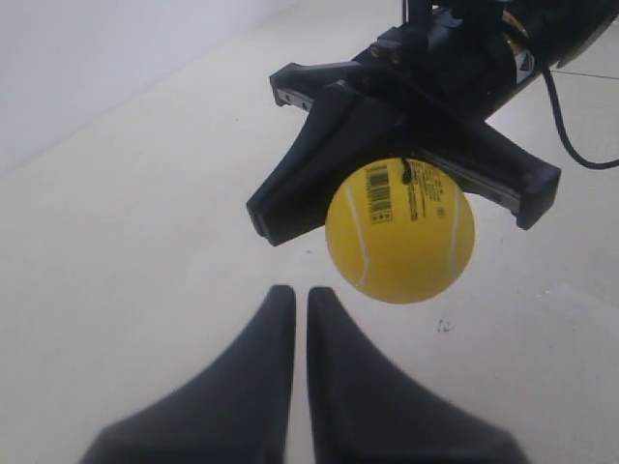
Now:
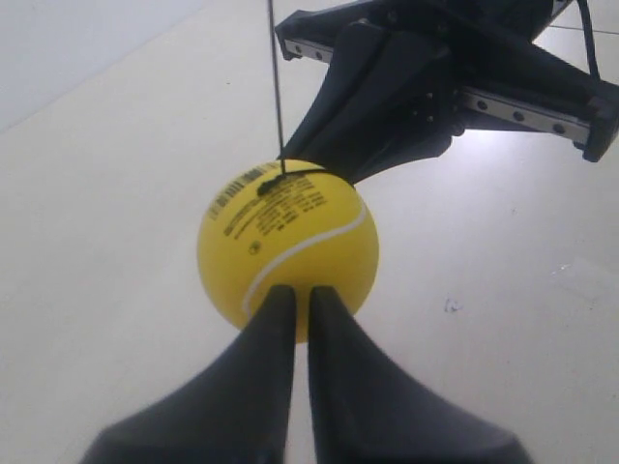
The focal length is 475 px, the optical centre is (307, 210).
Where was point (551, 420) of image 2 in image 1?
[536, 430]
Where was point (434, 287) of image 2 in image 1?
[428, 309]
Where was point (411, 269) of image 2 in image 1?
hidden
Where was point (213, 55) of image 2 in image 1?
[223, 96]
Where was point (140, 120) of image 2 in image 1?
[155, 155]
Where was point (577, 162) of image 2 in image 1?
[561, 196]
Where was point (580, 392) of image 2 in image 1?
[563, 405]
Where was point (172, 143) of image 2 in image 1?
[185, 177]
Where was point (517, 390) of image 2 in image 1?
[505, 402]
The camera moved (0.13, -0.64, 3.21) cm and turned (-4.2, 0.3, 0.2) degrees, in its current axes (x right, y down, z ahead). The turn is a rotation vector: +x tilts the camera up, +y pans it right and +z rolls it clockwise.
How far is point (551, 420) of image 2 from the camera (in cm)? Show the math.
Match in image 1: (536, 430)
Lens distortion: small
Without the rotation = (536, 430) rotated by (4.2, -0.3, -0.2) degrees = (527, 388)
Parallax in y = 388 - 420 = -32 px
Pixels from centre = 388 - 210 = 178 px
Depth = (focal length × move down - pixels from centre × move ahead) / parallax = (475 × (-0.64) - 178 × 3.21) / (-32) = (-304 - 571.38) / (-32) = -875.38 / (-32) = 27.4 cm
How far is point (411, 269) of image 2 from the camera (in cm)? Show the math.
Match in image 1: hidden, so can't triangulate
Depth by eye ≈ 35.3 cm
